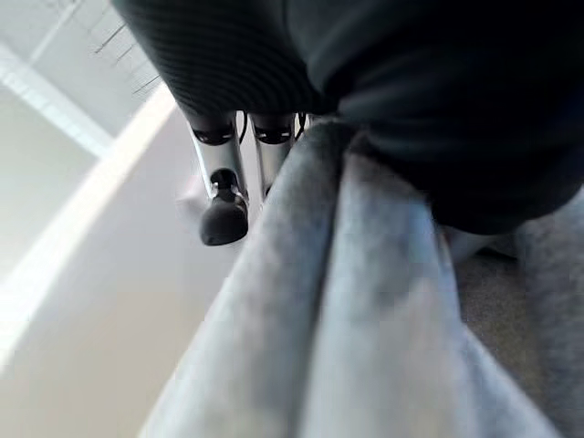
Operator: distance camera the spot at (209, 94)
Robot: 0.082 m.
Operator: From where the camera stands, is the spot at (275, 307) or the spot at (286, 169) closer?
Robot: The nearer one is the spot at (275, 307).
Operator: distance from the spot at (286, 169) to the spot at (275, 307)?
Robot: approx 0.041 m
